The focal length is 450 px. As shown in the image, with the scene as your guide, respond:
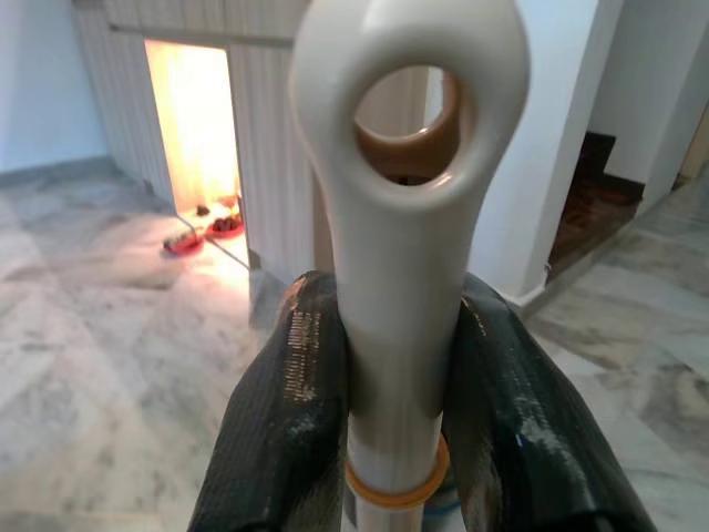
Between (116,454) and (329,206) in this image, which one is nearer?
(329,206)

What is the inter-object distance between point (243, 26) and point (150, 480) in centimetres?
105.4

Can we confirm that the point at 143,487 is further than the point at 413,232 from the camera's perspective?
Yes

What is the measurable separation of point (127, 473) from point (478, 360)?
103.3cm

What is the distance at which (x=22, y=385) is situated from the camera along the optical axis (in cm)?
106.9

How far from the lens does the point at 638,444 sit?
0.973 metres

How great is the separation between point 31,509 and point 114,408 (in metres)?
0.229

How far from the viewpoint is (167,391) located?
1067mm

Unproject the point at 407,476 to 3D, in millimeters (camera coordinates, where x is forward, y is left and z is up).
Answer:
(90, -9, -42)

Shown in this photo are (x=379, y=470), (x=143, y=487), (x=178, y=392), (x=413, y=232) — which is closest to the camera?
(x=413, y=232)

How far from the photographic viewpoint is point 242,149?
1.327 m

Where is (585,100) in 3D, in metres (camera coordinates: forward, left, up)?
(1.057, -0.527, 0.386)

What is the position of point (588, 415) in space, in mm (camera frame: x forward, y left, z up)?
(64, -33, -21)

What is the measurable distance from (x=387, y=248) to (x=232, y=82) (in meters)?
1.337

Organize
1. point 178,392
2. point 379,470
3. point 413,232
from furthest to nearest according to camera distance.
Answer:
1. point 178,392
2. point 379,470
3. point 413,232

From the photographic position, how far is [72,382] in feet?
3.549

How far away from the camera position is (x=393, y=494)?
0.095 metres

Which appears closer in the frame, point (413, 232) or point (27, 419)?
point (413, 232)

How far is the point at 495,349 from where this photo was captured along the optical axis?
67 mm

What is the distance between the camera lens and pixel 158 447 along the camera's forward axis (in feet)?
3.091

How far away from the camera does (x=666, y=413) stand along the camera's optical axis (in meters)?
1.055

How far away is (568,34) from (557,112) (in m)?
0.161
